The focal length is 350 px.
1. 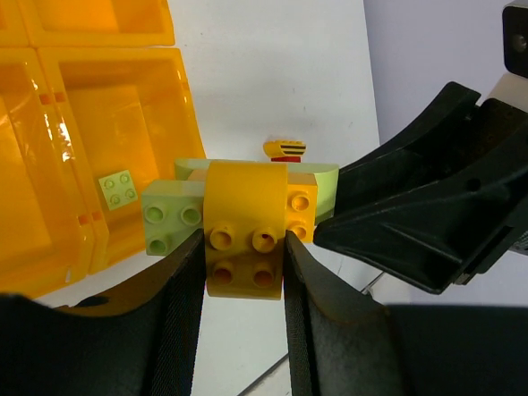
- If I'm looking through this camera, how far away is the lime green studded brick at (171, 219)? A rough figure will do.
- approximately 15 centimetres
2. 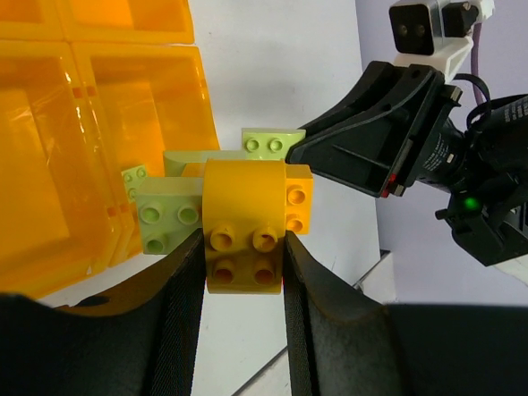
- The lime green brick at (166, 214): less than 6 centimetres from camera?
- no
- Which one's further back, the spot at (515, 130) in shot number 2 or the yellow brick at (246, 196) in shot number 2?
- the spot at (515, 130) in shot number 2
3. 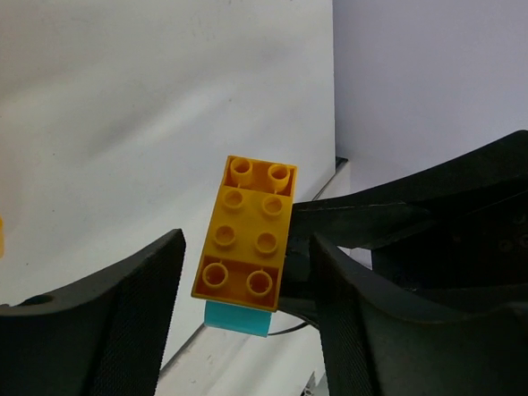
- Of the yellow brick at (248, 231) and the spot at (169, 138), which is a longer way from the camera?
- the spot at (169, 138)
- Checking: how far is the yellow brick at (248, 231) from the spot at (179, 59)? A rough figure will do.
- approximately 24 centimetres
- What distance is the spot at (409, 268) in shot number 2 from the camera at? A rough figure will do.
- approximately 88 centimetres
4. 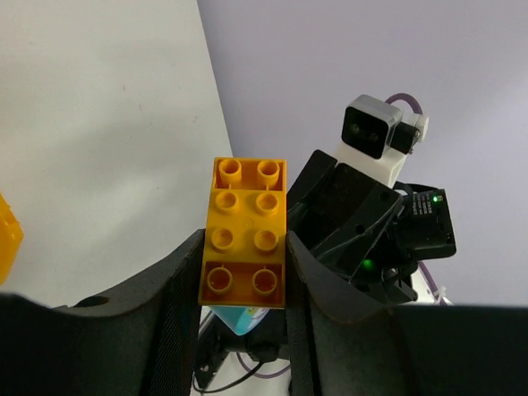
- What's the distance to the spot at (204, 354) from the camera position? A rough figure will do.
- approximately 58 centimetres
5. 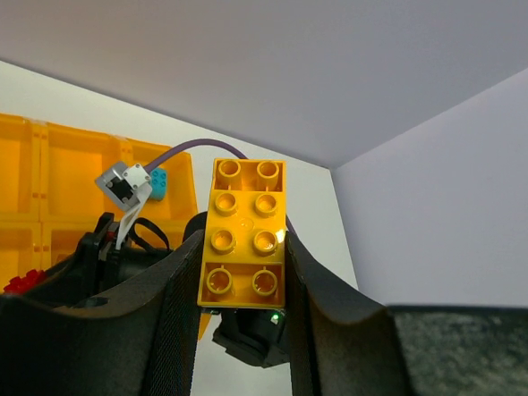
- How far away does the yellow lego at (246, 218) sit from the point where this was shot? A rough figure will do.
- approximately 14 centimetres
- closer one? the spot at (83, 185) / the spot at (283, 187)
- the spot at (283, 187)
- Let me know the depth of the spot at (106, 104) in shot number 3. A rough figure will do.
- approximately 27 centimetres
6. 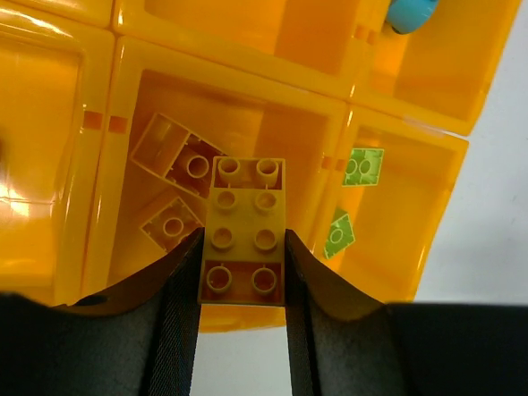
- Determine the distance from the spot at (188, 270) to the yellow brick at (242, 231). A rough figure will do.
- approximately 4 centimetres
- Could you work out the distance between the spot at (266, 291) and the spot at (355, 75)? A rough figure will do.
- approximately 13 centimetres
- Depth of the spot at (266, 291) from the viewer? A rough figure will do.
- approximately 12 centimetres
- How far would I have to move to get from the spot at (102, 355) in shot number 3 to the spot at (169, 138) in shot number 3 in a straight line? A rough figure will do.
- approximately 28 centimetres
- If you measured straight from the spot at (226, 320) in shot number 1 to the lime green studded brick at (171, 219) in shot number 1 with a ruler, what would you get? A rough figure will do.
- approximately 34 centimetres
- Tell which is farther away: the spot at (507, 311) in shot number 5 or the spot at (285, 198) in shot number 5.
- the spot at (285, 198) in shot number 5
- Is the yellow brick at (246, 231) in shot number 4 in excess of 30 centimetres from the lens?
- no
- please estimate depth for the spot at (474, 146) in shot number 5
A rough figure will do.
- approximately 85 centimetres
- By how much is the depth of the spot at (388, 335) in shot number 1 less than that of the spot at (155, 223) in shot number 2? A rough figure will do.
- 11 centimetres
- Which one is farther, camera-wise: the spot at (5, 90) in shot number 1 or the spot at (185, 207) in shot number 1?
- the spot at (5, 90) in shot number 1
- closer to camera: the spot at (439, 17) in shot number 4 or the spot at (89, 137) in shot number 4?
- the spot at (89, 137) in shot number 4
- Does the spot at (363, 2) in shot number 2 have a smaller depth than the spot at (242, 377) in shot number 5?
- no
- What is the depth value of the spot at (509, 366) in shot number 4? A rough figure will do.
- approximately 3 centimetres
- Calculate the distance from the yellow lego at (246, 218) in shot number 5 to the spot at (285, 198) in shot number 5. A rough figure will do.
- approximately 2 centimetres
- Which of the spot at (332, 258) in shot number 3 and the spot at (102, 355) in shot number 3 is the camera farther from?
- the spot at (332, 258) in shot number 3
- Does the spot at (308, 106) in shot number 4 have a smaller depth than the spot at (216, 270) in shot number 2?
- no
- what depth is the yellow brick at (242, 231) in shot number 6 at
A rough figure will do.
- approximately 14 centimetres
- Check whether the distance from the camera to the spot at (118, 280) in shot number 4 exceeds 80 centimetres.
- no
